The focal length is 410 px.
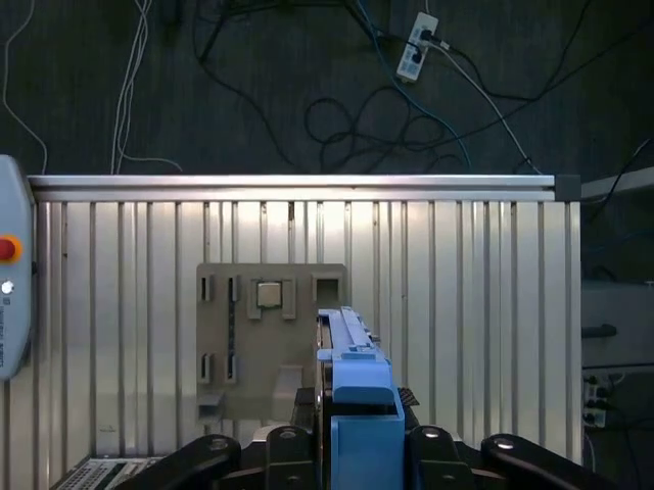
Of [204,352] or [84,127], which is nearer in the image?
[204,352]

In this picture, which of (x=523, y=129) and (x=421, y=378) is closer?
(x=421, y=378)

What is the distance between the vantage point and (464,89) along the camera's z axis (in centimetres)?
143.4

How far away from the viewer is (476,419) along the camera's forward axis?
0.575 metres

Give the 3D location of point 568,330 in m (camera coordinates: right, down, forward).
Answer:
(0.351, 0.114, 0.578)

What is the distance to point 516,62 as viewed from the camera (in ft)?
4.730

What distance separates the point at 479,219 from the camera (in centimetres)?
58.1

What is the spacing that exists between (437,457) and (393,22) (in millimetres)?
1582

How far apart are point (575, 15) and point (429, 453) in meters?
1.842

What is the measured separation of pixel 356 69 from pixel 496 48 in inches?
20.17

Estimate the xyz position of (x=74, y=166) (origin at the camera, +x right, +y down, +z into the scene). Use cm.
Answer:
(-88.0, -29.5, 140.4)

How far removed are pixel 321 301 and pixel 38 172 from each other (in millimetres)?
1361

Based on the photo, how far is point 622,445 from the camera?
1.425 meters

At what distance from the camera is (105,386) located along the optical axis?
1.845ft

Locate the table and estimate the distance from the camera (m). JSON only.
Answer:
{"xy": [460, 307], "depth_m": 0.577}

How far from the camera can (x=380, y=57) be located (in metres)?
1.427

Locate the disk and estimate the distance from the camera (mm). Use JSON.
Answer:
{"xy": [346, 342], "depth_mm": 164}

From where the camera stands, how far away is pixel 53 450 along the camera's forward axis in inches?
22.02
